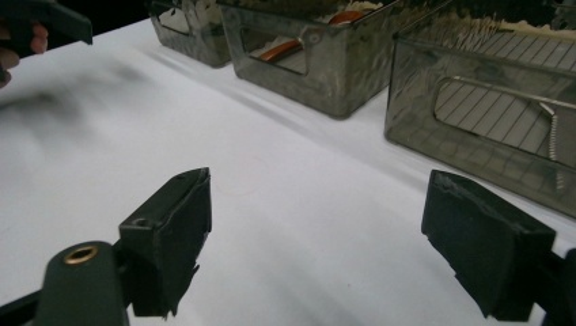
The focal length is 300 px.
<question>what is distance of the surface at (23, 23) to the camera
(Unit: m) Leave out the unit.</question>
<answer>0.272</answer>
<question>what is distance of the surface at (324, 249) to the camera
(Unit: m) Leave out the unit.</question>
<answer>0.165</answer>
<question>what is distance of the surface at (493, 177) to the camera
(Unit: m) Leave out the unit.</question>
<answer>0.174</answer>
<question>what is distance of the surface at (75, 116) to the camera
(Unit: m) Leave out the unit.</question>
<answer>0.309</answer>
